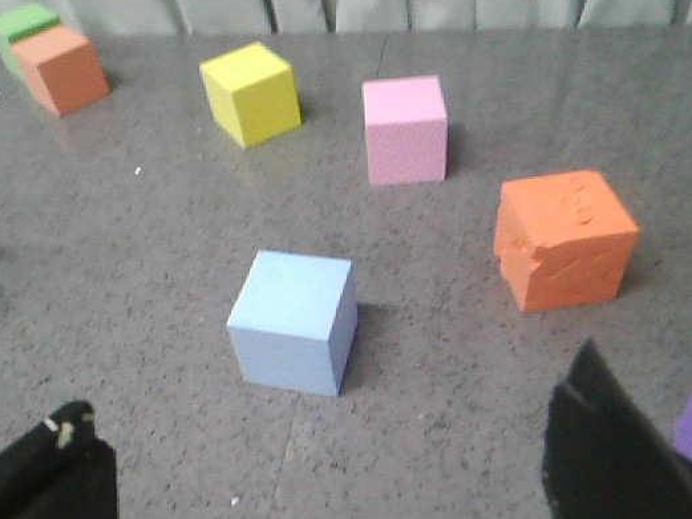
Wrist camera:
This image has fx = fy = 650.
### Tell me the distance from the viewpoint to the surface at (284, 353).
367 mm

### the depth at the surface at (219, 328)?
434 mm

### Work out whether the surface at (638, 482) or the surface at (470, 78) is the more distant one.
the surface at (470, 78)

